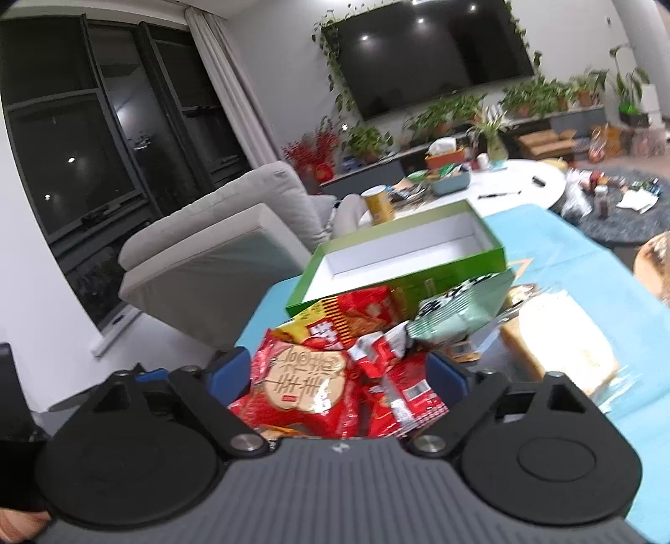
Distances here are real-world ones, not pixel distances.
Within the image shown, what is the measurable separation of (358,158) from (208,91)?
4.383 ft

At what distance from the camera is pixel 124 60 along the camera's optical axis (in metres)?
1.22

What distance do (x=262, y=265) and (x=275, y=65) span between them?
7.573 feet

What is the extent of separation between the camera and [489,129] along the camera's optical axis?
3.368ft

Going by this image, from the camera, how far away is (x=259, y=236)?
57.3cm

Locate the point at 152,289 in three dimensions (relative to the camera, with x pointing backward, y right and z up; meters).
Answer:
(-0.645, -0.444, -0.026)

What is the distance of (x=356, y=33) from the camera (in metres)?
1.88

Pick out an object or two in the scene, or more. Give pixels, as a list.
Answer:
- red cracker bag [302, 389]

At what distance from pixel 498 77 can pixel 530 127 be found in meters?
0.48

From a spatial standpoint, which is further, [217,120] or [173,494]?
[217,120]

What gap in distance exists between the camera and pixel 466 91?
197.7 centimetres

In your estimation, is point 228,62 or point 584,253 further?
point 228,62

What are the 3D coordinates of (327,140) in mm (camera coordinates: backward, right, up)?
(-2318, -99, 1104)

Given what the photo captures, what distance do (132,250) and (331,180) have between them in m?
1.89

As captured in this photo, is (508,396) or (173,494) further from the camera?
(508,396)

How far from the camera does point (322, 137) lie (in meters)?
2.31

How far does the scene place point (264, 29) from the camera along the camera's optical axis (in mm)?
1933

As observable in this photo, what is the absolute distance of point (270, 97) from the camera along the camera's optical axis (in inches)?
88.31
